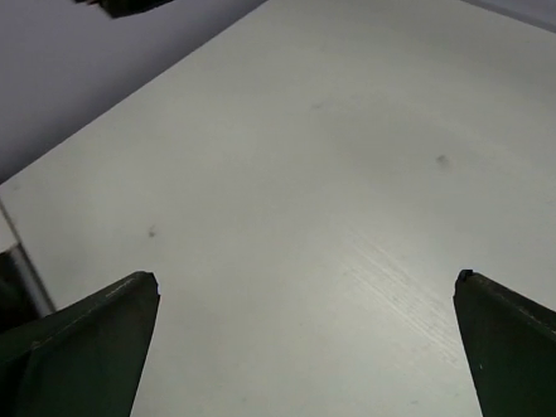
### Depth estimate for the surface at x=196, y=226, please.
23.7 inches from the camera.

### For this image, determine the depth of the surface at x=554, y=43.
It's 24.3 inches away.

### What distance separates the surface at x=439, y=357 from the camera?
The depth is 16.8 inches.

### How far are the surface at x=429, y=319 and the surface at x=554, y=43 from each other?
They're about 16.4 inches apart.

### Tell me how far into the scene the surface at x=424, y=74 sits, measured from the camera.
Around 25.5 inches.

